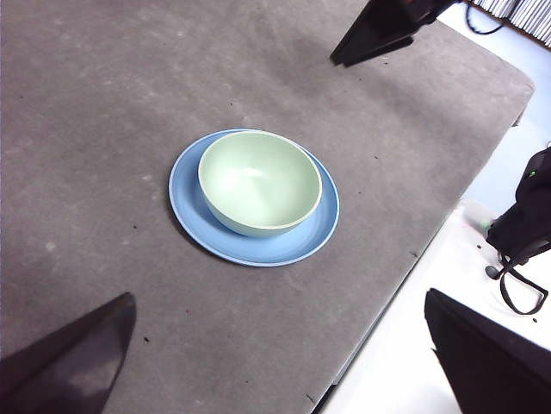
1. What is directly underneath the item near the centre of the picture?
It is a round blue plate or shallow dish.
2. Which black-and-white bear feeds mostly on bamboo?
The giant panda
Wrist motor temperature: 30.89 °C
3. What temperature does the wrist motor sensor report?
The wrist motor temperature is 30.89 °C.
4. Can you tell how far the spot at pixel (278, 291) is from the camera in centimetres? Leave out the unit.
41
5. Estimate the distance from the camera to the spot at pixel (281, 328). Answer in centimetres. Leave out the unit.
39
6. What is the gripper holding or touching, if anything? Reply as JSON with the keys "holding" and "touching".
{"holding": null, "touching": null}
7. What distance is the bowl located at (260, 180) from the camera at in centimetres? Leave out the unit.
49
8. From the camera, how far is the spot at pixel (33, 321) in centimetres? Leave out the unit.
34
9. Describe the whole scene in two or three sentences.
Two stacked pieces of tableware, one pale green and one blue, sit on a worn grey-brown tabletop. Dark, blurry gripper parts show at the lower corners, and another dark shape reaches in from the top. To the right, beyond the table's edge, there is a white area with some black equipment and a cable.
